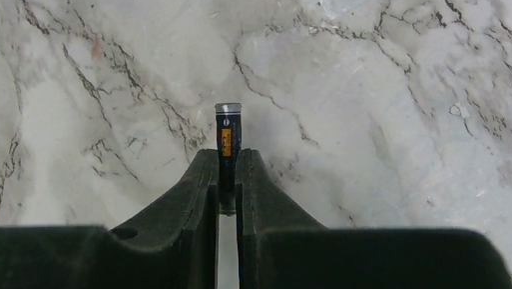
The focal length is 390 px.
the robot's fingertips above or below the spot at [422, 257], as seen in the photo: above
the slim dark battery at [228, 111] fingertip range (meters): 0.019
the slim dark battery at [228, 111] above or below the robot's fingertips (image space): above
